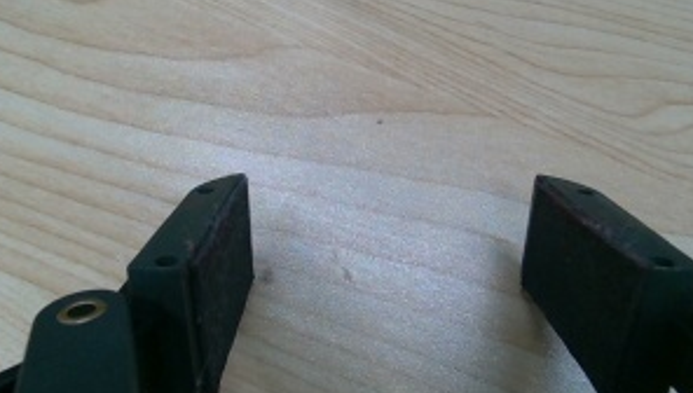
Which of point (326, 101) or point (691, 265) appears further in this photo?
point (326, 101)

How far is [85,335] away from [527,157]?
0.100 meters

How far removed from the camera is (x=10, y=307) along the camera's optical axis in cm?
10.2

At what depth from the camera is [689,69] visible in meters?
0.135

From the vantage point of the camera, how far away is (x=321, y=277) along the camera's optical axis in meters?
0.105

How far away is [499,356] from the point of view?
9.8 centimetres

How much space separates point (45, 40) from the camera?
138mm

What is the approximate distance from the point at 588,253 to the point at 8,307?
4.28 inches

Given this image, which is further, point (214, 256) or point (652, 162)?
point (652, 162)

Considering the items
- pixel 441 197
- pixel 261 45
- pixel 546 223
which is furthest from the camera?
pixel 261 45

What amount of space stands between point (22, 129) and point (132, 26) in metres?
0.041

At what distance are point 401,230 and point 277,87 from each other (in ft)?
0.165

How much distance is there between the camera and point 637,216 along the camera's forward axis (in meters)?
0.114

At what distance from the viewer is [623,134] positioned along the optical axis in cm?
12.4

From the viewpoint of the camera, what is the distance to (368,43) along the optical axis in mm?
138

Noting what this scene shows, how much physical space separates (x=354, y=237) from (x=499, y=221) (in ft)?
0.107

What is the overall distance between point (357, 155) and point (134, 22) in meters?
0.077

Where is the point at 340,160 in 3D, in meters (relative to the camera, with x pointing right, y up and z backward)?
(-0.001, 0.009, -0.120)

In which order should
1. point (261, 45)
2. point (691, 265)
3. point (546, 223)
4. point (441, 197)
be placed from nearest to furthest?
1. point (691, 265)
2. point (546, 223)
3. point (441, 197)
4. point (261, 45)

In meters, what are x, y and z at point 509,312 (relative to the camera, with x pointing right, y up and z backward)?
(0.033, -0.023, -0.102)

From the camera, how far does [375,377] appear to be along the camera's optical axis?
0.096 metres

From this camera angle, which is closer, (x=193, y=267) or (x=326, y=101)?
(x=193, y=267)

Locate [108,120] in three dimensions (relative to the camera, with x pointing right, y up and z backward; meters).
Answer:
(-0.059, 0.019, -0.125)
